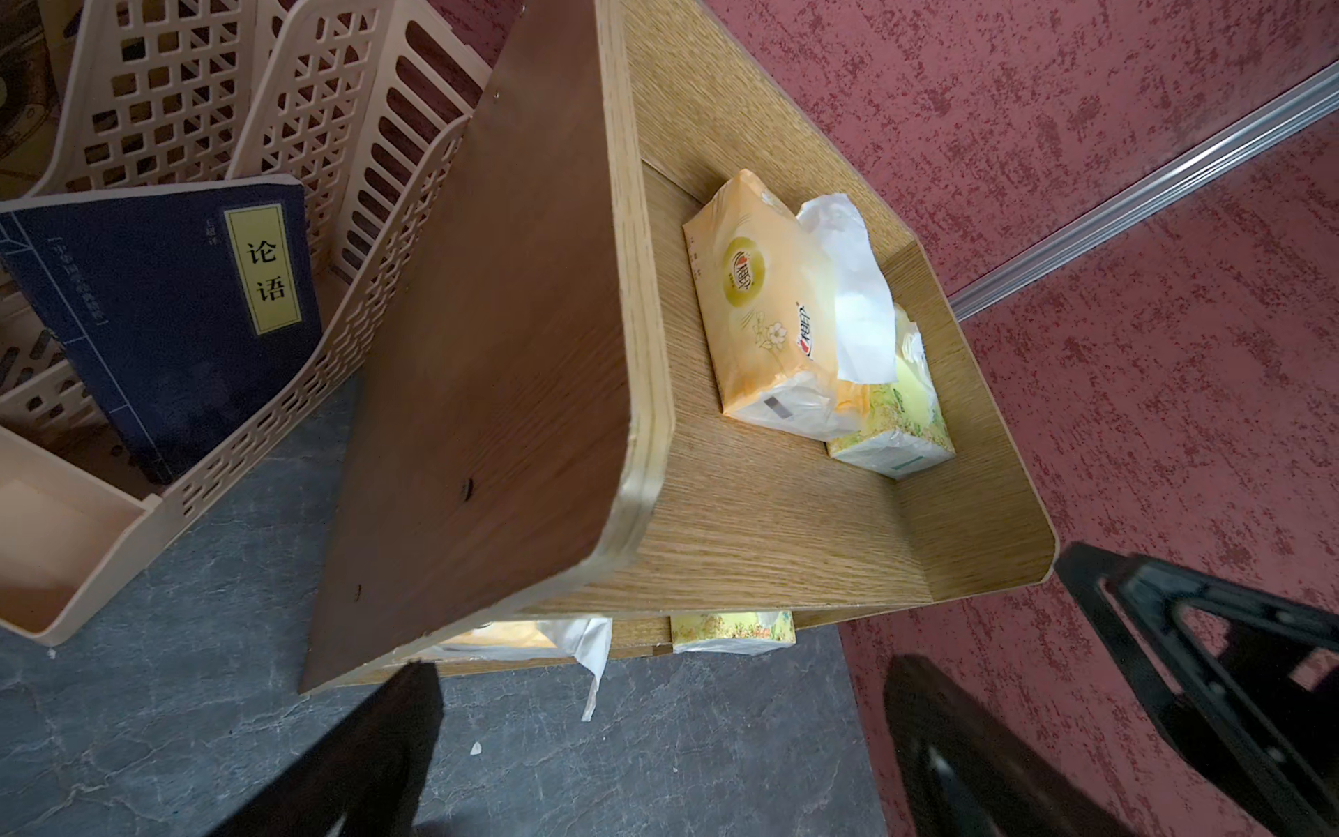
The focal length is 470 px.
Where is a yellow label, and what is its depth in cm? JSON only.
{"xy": [258, 236], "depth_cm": 30.1}
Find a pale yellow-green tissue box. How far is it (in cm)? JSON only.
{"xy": [708, 632], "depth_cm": 31.8}
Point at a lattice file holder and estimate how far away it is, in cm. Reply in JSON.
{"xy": [365, 94], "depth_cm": 32.9}
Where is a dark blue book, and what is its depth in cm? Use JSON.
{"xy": [164, 277], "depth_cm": 27.2}
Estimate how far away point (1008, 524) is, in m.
0.296
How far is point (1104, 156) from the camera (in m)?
0.591
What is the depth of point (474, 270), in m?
0.193
